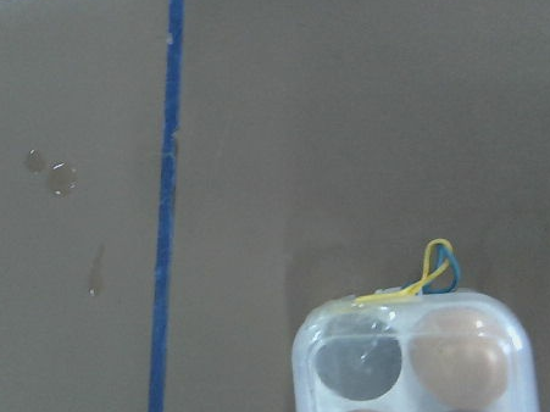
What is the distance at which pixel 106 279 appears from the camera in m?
0.352

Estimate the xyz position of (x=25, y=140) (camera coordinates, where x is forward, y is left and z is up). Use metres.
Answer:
(0.371, 0.167, 0.044)

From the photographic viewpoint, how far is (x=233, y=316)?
0.329m

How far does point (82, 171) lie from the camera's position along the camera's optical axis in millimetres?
359

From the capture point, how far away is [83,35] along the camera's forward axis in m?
0.360

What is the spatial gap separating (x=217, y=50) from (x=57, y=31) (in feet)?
0.380

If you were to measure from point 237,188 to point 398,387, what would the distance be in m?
0.138

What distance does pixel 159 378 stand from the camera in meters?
0.342

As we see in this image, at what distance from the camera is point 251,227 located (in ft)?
1.073

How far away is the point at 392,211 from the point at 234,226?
90mm

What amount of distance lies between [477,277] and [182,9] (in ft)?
0.755

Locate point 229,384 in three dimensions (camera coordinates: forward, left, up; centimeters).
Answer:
(32.9, 2.6, -10.3)

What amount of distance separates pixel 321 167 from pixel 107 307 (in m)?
0.159

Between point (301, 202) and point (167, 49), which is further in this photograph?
point (167, 49)

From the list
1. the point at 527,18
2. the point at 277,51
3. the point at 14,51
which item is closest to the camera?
the point at 527,18

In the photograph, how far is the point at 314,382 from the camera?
280 mm

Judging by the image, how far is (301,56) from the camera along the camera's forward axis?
0.320m

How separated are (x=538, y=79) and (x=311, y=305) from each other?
6.59 inches

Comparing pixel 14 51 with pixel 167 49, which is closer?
pixel 167 49

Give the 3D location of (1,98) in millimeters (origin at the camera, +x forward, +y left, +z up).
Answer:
(377, 186, 73)

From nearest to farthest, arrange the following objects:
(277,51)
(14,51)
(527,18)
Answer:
(527,18)
(277,51)
(14,51)

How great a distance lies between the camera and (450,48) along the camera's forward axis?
11.70 inches

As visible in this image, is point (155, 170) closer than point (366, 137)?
No
